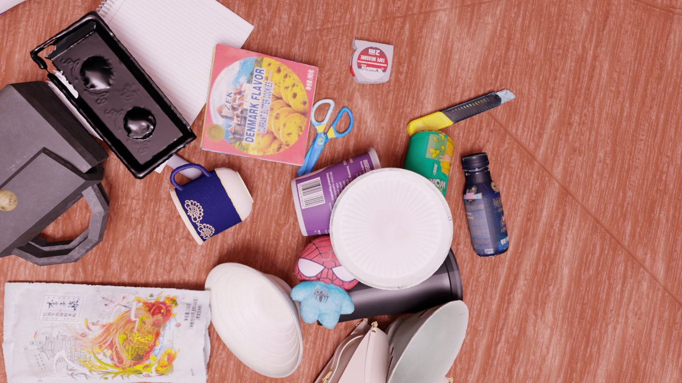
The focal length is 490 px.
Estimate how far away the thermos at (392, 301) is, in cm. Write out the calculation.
Opposite edges: (339, 319), (462, 285)
Actual span parallel to the image plane ≈ 18.8 cm
Span in the image = √((462 - 339)² + (319 - 285)²) = 128 px
Distance from the camera = focal length × actual span / span in the image = 490 × 18.8 / 128 = 72.0 cm
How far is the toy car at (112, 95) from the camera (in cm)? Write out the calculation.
Opposite edges: (60, 31), (166, 161)
Actual span parallel to the image plane ≈ 21.0 cm
Span in the image = √((166 - 60)² + (161 - 31)²) = 168 px
Distance from the camera = focal length × actual span / span in the image = 490 × 21.0 / 168 = 61.2 cm
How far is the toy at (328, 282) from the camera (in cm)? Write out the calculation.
Opposite edges: (327, 236), (327, 328)
Actual span parallel to the image plane ≈ 12.3 cm
Span in the image = 328 - 236 = 92 px
Distance from the camera = focal length × actual span / span in the image = 490 × 12.3 / 92 = 65.5 cm
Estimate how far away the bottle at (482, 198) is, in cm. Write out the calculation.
Opposite edges: (473, 153), (492, 256)
Actual span parallel to the image plane ≈ 16.2 cm
Span in the image = √((492 - 473)² + (256 - 153)²) = 105 px
Distance from the camera = focal length × actual span / span in the image = 490 × 16.2 / 105 = 75.6 cm
